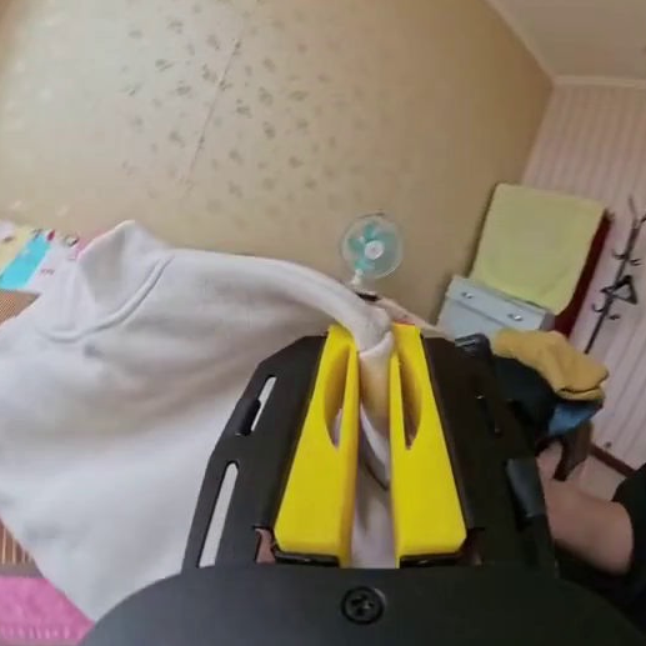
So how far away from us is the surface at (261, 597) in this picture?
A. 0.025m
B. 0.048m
B. 0.048m

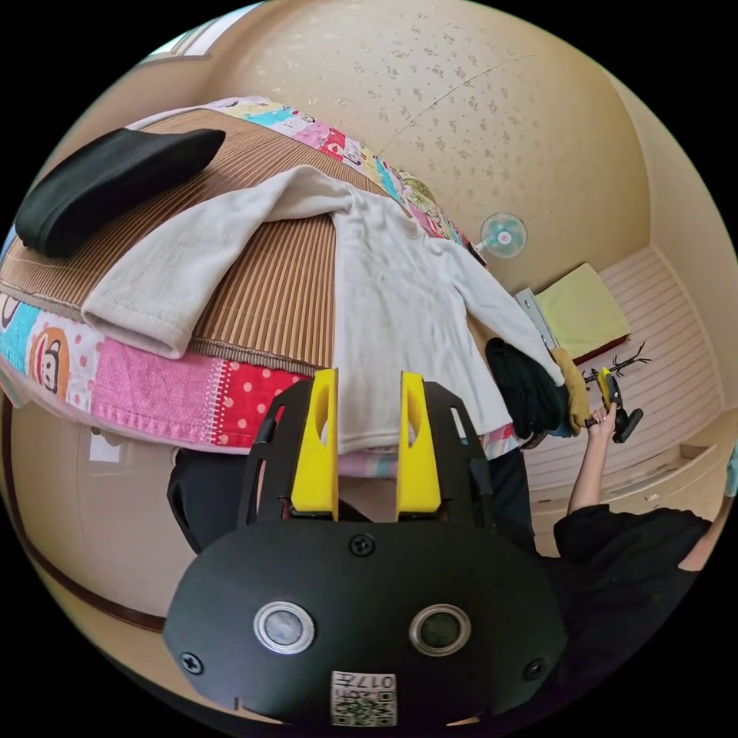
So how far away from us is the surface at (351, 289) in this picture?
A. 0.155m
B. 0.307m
B. 0.307m

